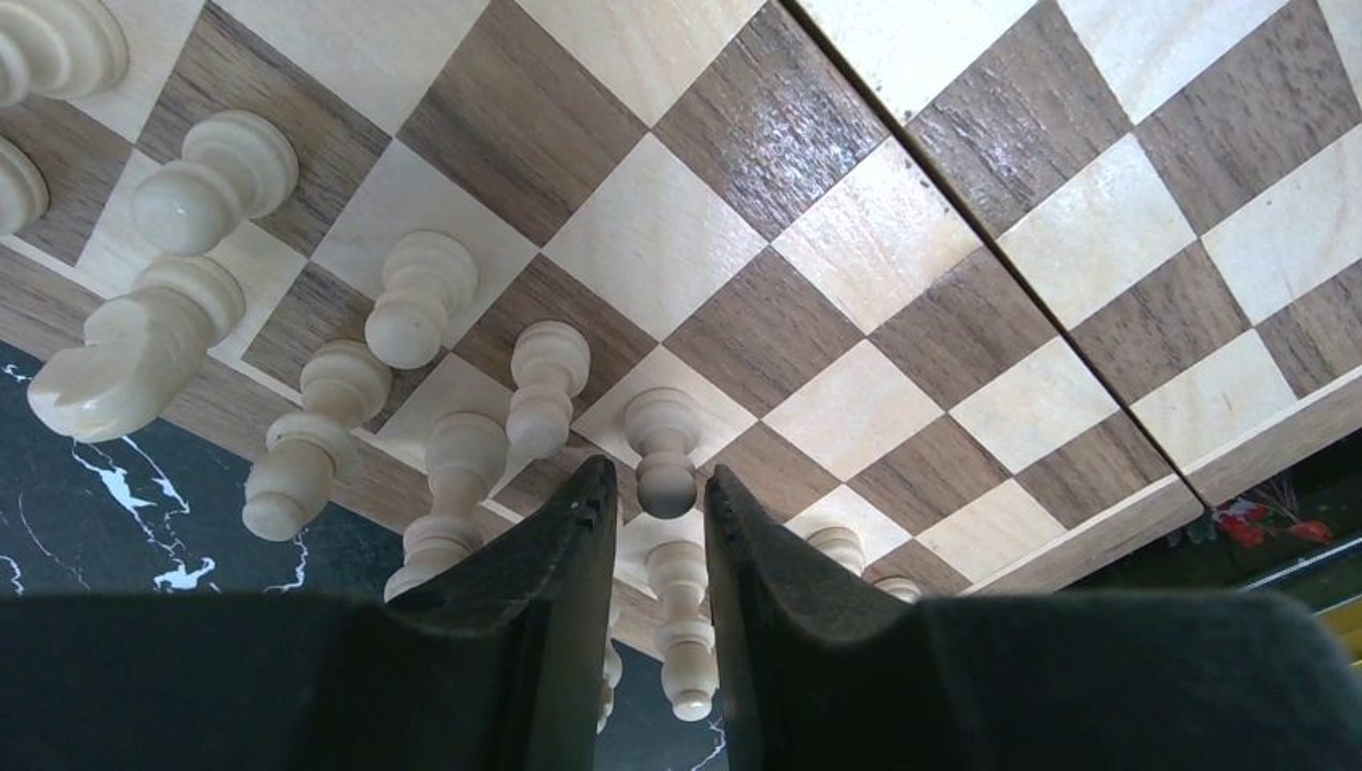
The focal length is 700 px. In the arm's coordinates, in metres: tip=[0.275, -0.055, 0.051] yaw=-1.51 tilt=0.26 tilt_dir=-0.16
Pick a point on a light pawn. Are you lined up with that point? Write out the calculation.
Light pawn: pixel (662, 431)
Going straight down, the gripper lands at: (657, 474)
Offset right in the picture ~ 0.001 m
Offset up in the picture ~ 0.008 m
Picture right, in the arm's axes = (cos(yaw), sin(yaw)) = (cos(-1.51), sin(-1.51)) = (0.061, -0.998)
Picture up, in the arm's axes = (-sin(yaw), cos(yaw)) = (0.998, 0.061)
Move = offset right * picture right + offset up * picture up = 0.001 * (0.061, -0.998) + 0.008 * (0.998, 0.061) = (0.008, -0.001) m
Goal = tip + move = (0.275, -0.055) + (0.008, -0.001) = (0.283, -0.056) m
Distance to move = sqrt(0.008**2 + (-0.001)**2) = 0.008 m
Lined up (within 0.02 m)? 0.008 < 0.02, so yes
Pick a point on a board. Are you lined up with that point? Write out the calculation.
Board: pixel (773, 307)
Going straight down, the gripper lands at: (657, 474)
Offset right in the picture ~ 0.024 m
Offset up in the picture ~ 0.035 m
Picture right, in the arm's axes = (cos(yaw), sin(yaw)) = (cos(-1.51), sin(-1.51)) = (0.061, -0.998)
Picture up, in the arm's axes = (-sin(yaw), cos(yaw)) = (0.998, 0.061)
Move = offset right * picture right + offset up * picture up = 0.024 * (0.061, -0.998) + 0.035 * (0.998, 0.061) = (0.036, -0.022) m
Goal = tip + move = (0.275, -0.055) + (0.036, -0.022) = (0.311, -0.077) m
Distance to move = sqrt(0.036**2 + (-0.022)**2) = 0.042 m
Lined up (within 0.02 m)? 0.042 >= 0.02, so no
